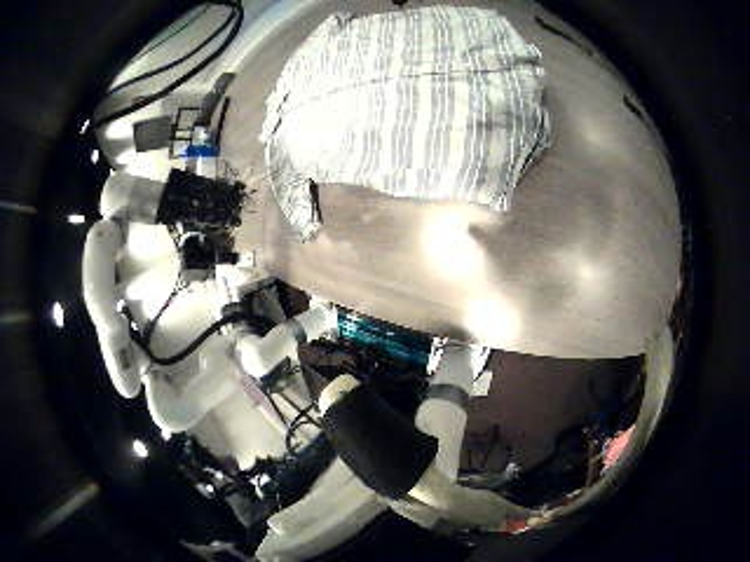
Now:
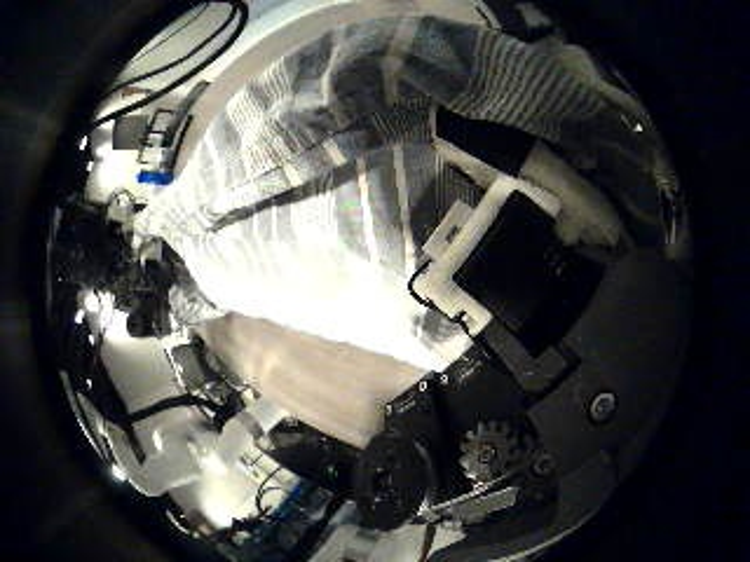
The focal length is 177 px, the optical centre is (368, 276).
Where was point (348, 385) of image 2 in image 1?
[387, 234]
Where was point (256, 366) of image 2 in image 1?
[309, 259]
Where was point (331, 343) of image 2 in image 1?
[374, 198]
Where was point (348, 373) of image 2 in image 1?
[387, 221]
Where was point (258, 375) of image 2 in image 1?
[310, 269]
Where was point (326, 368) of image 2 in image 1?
[370, 224]
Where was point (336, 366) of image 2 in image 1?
[378, 218]
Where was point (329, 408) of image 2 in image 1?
[371, 271]
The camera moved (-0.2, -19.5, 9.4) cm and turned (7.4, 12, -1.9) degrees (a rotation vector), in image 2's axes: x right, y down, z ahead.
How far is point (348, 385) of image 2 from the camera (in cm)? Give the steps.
Same point in image 1: (387, 234)
Lens distortion: too large to triangulate
Depth by eye ≈ 23.4 cm
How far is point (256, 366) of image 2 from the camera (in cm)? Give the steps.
Same point in image 1: (309, 259)
Lens distortion: too large to triangulate
Depth by eye ≈ 32.5 cm
